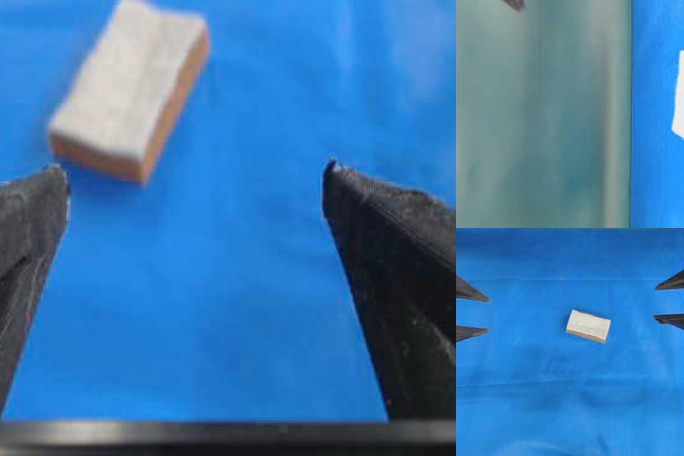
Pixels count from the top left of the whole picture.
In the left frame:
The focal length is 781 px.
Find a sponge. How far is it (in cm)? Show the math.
Pixel: (133, 88)
Edges: (82, 64), (180, 111)
Apparent span = sqrt((180 - 82)^2 + (111 - 64)^2) = 109 px
Actual span ≈ 6.3 cm
Depth = focal length * actual span / apparent span = 781 * 6.3 / 109 = 45.1 cm
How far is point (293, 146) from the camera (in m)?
0.45
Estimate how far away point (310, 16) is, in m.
0.51
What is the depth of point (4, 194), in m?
0.14
